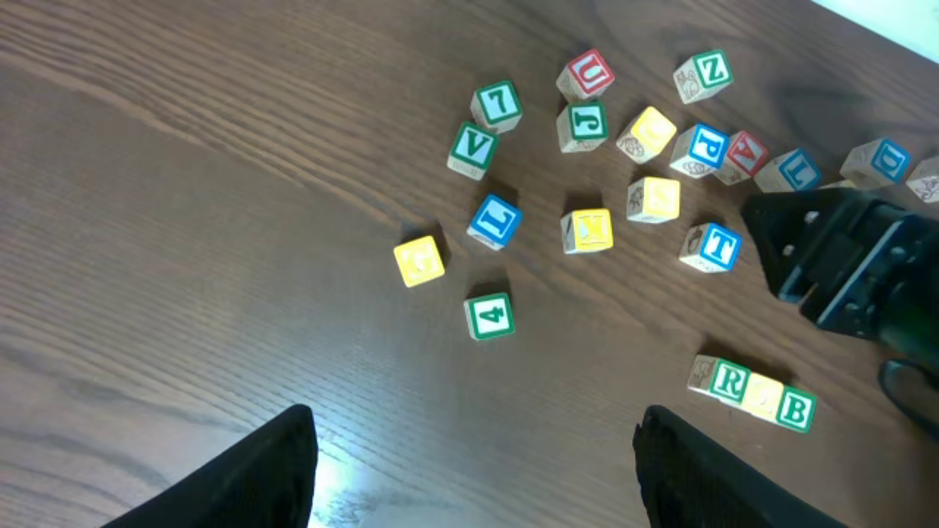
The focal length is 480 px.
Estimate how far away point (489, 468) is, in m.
0.371
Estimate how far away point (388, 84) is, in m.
0.387
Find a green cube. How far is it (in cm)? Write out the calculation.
Pixel: (490, 321)
Endpoints: (468, 321), (511, 312)
Span in the image = √((511 − 468)² + (321 − 312)²) = 44 px
Actual span ≈ 3.2 cm
Distance from the camera = focal length × actual span ÷ span in the image = 480 × 3.2 ÷ 44 = 34.9 cm
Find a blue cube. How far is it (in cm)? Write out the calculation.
Pixel: (496, 220)
Endpoints: (484, 242), (507, 203)
Span in the image = √((507 − 484)² + (242 − 203)²) = 45 px
Actual span ≈ 3.4 cm
Distance from the camera = focal length × actual span ÷ span in the image = 480 × 3.4 ÷ 45 = 36.3 cm
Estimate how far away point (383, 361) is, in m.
0.368
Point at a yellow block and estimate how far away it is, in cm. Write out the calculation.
Pixel: (653, 129)
Endpoints: (638, 117), (668, 143)
Span in the image = √((668 − 638)² + (143 − 117)²) = 40 px
Actual span ≈ 3.2 cm
Distance from the camera = focal length × actual span ÷ span in the image = 480 × 3.2 ÷ 40 = 38.4 cm
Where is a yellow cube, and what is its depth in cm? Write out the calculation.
Pixel: (415, 254)
Endpoints: (411, 240), (426, 280)
Span in the image = √((426 − 411)² + (280 − 240)²) = 43 px
Actual span ≈ 3.1 cm
Distance from the camera = focal length × actual span ÷ span in the image = 480 × 3.1 ÷ 43 = 34.6 cm
